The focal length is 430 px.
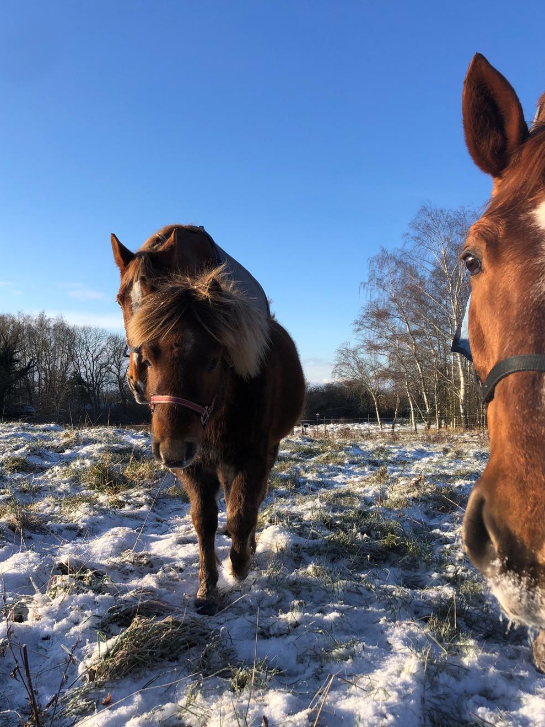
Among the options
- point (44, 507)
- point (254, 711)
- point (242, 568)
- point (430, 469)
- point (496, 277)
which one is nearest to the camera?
point (496, 277)

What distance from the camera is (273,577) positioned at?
2876 mm

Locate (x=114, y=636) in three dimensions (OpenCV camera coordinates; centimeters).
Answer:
(-82, 142, 220)

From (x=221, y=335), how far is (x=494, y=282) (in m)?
1.70

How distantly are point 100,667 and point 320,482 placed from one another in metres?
4.07

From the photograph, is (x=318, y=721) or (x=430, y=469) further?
(x=430, y=469)

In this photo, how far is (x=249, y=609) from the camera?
257 centimetres

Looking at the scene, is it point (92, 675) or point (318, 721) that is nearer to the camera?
point (318, 721)

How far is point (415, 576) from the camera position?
2969mm

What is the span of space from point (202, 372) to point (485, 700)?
6.98 feet

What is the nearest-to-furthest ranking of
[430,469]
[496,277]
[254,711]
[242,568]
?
[496,277] < [254,711] < [242,568] < [430,469]

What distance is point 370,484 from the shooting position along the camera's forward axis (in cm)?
551

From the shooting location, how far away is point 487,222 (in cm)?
151

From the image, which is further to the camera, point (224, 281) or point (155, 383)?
point (224, 281)

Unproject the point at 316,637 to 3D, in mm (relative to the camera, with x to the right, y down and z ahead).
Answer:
(234, 1453, 2218)

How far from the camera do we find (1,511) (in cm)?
393

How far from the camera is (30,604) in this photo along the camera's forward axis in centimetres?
244

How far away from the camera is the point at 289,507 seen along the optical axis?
4.57 meters

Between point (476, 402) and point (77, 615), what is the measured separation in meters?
22.7

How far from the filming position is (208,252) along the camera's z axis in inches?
153

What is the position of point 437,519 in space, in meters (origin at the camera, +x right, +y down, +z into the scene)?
(1.63, 1.55, 4.13)

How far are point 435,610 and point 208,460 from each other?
5.61 feet

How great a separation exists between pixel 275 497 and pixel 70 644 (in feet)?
10.0
